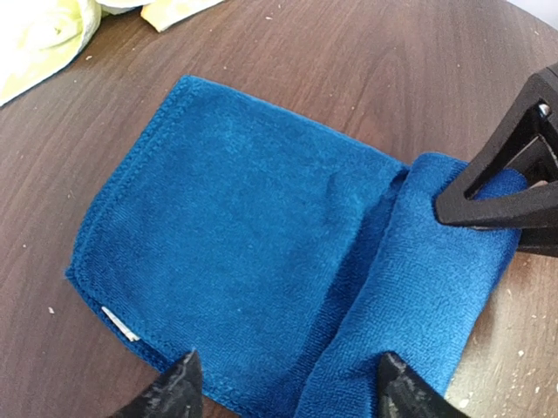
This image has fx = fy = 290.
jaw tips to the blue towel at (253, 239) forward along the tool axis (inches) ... 2.2
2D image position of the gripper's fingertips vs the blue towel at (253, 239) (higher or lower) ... lower
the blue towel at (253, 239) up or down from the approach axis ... up
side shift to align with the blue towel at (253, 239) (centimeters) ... left by 1.7
